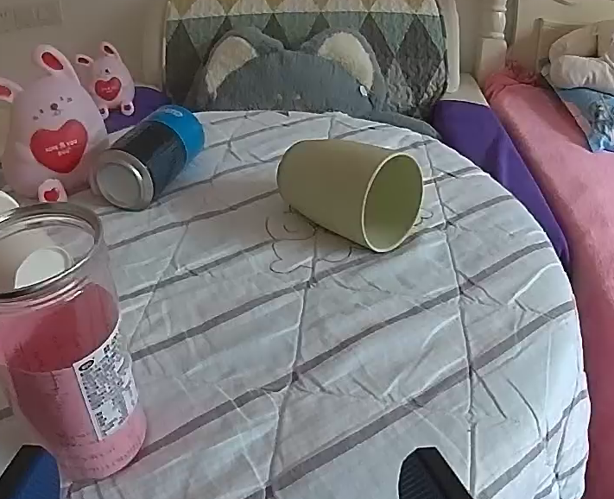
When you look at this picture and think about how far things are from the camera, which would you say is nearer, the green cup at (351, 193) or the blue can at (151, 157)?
The green cup
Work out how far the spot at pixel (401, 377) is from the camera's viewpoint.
30.5 cm
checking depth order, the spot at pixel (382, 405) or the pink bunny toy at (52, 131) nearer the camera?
The spot at pixel (382, 405)
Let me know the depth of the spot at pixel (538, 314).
35.9 cm
